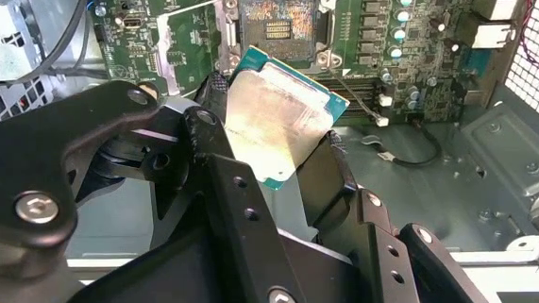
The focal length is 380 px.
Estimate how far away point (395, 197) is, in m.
0.270
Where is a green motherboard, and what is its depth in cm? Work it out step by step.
Location: (365, 4)
Opposite edges: (94, 20), (511, 20)
Apparent span = 511 − 94 = 417 px
Real span ≈ 30.1 cm
Depth = focal length × real span ÷ apparent span = 380 × 30.1 ÷ 417 = 27.4 cm
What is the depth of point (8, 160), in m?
0.067
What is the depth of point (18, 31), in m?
0.213
